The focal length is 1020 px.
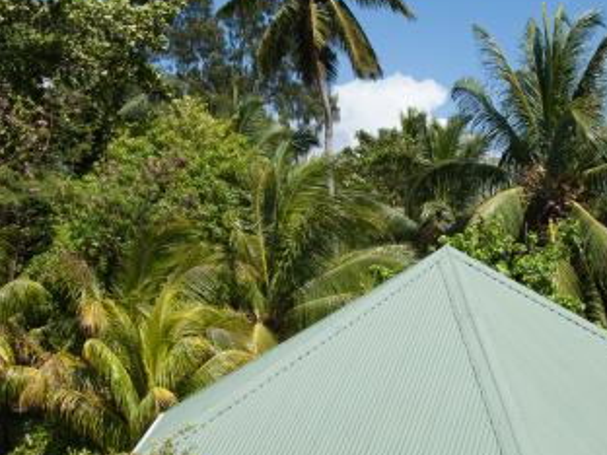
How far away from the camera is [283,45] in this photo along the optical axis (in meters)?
31.5

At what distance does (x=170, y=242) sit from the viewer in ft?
64.5

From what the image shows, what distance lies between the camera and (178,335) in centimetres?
1613

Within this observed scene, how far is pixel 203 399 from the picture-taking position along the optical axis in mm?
13094

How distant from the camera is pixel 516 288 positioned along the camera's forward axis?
44.8ft

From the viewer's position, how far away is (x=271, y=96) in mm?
48252

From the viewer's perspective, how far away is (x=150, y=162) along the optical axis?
21642 mm

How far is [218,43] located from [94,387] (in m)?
33.1

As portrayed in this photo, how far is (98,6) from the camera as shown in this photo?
23967 millimetres

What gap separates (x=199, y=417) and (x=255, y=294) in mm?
7879

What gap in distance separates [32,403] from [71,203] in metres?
5.41

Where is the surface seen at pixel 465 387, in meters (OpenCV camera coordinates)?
(1.76, 1.73, 10.78)

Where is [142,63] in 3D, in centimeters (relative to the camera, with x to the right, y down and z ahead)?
(-384, -400, 2545)

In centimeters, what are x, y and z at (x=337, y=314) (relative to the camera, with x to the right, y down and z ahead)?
(49, 117, 1367)

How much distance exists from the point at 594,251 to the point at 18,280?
35.2 ft

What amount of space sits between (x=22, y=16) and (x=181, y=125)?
4.29 metres

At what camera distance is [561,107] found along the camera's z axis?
20634mm
